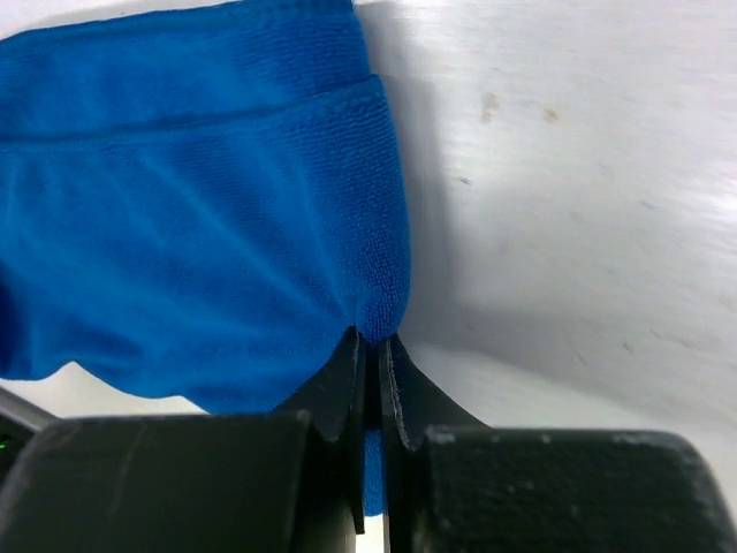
Next: depth of the surface at [279, 395] minus depth of the surface at [593, 76].
8.0 centimetres

Next: depth of the surface at [257, 179] minus depth of the surface at [712, 86].
4.5 centimetres

Is the surface at [624, 396] nearer than 20 centimetres to the camera or not? Reply YES or NO.
YES

How far apart are the surface at [519, 273] and the surface at [257, 179] in real space, point to point?
8.3 centimetres

distance camera the surface at [453, 214]
13.1 centimetres

What's the depth of the surface at [519, 273] in this frame?
13.1 centimetres

How much distance lies between the surface at [712, 86] and the surface at [593, 76], point to point?
2.3 centimetres

